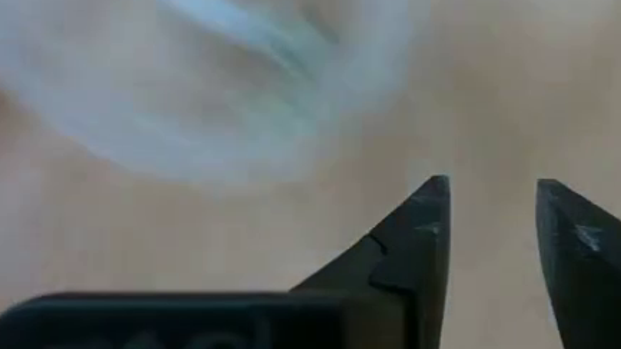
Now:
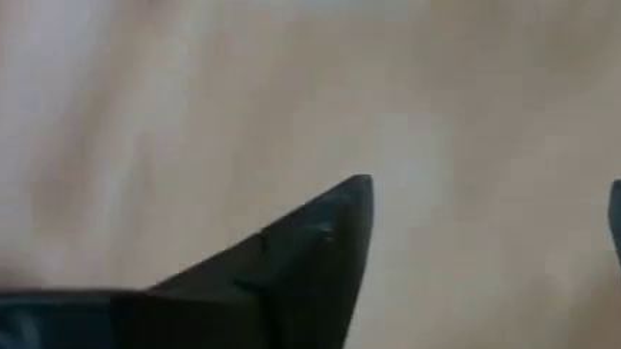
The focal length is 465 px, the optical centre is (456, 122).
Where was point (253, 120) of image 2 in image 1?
[100, 261]
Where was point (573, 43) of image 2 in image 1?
[469, 193]
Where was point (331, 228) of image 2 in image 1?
on the gripper
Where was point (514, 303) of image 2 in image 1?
out of view
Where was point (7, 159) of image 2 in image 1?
out of view
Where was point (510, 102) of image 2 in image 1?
hidden
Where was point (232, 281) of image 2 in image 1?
on the gripper
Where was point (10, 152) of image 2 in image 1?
out of view
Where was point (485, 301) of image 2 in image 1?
out of view
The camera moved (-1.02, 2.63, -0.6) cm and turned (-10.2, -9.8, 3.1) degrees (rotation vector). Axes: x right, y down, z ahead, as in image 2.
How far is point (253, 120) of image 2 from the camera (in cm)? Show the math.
Match in image 1: (100, 261)
Lens distortion: too large to triangulate
Estimated depth ≈ 20.8 cm
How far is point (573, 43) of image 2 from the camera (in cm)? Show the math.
Match in image 1: (469, 193)
Lens distortion: small
Without the rotation = (469, 193) rotated by (10.2, 9.8, -3.1) degrees = (551, 107)
Parallax in y = 107 − 43 = 64 px
Pixels from centre = 107 − 122 = -15 px
Depth = (focal length × move down − pixels from centre × move ahead) ÷ parallax = (465 × 2.63 − (-15) × (-0.6)) ÷ 64 = (1222.95 − 9) ÷ 64 = 1213.95 ÷ 64 = 19.0 cm
